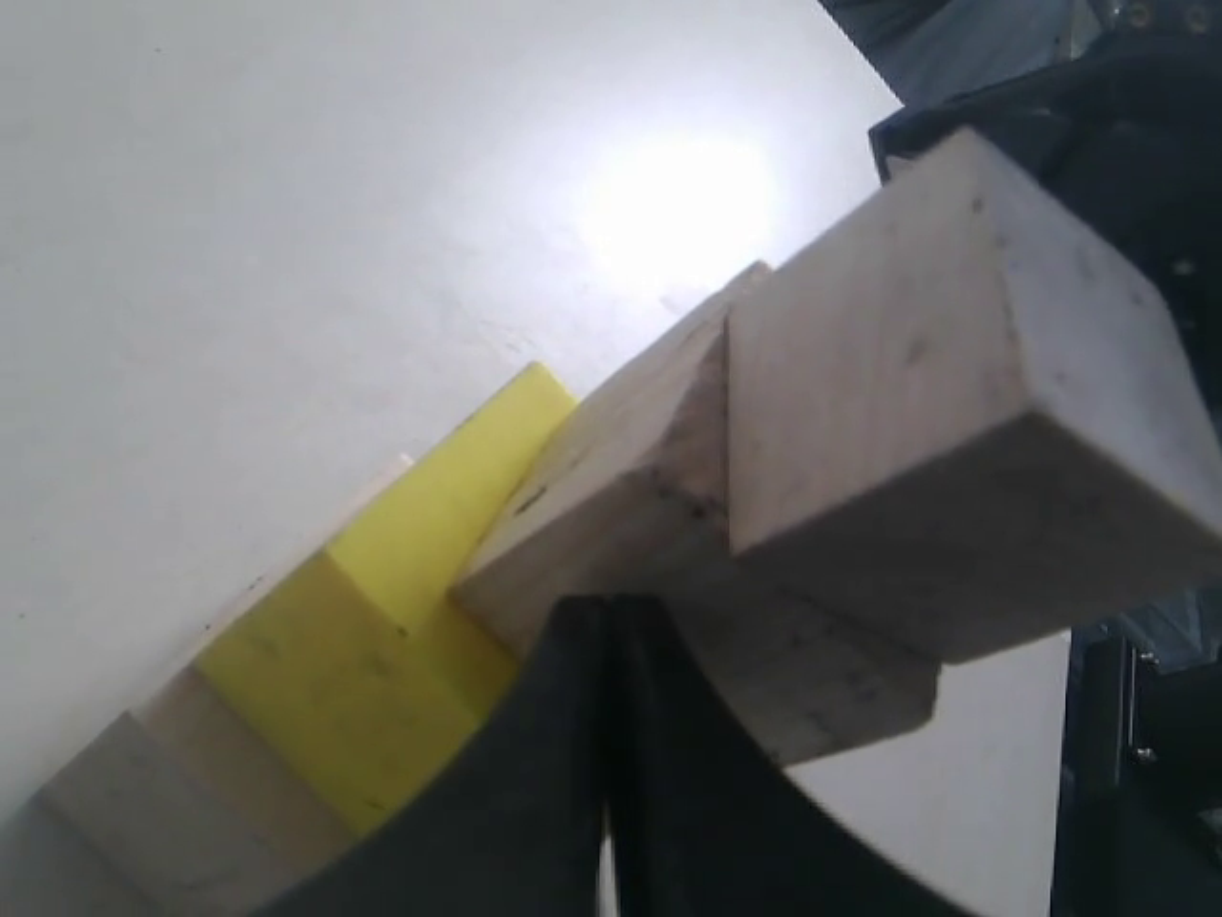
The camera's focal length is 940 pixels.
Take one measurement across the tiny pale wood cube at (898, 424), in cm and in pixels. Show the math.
Physical span: about 5.1 cm
Edge pixels: (729, 487), (1170, 325)
Span in pixels = sqrt((1170 - 729)^2 + (487 - 325)^2) = 470 px
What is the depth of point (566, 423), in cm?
16.6
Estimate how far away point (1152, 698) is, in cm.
50.5
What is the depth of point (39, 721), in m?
0.22
